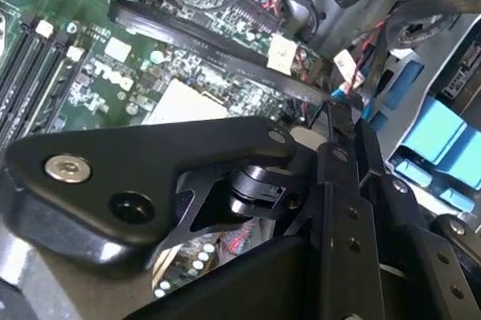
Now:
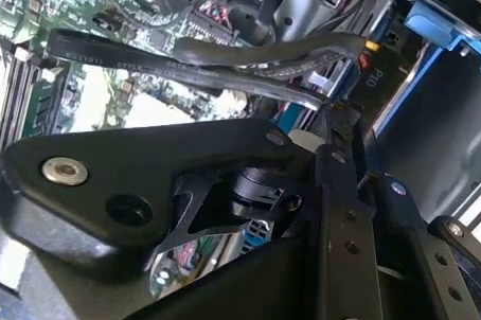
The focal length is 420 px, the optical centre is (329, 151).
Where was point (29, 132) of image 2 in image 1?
[38, 119]
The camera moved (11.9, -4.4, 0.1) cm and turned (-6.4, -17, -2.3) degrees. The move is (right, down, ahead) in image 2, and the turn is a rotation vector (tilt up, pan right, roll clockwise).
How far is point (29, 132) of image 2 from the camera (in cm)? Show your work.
Same point in image 1: (38, 119)
Lens distortion: small
Corrected for the turn = (38, 119) rotated by (6.4, 17, 2.3) degrees = (194, 71)
Disparity in x = 194 - 29 = 165 px
Pixels from centre = 194 - 329 = -135 px
Depth = (focal length * move right - pixels from centre * move ahead) / disparity = (420 * 11.9 - (-135) * 0.1) / 165 = (4998 - (-13.5)) / 165 = 5011.5 / 165 = 30.4 cm
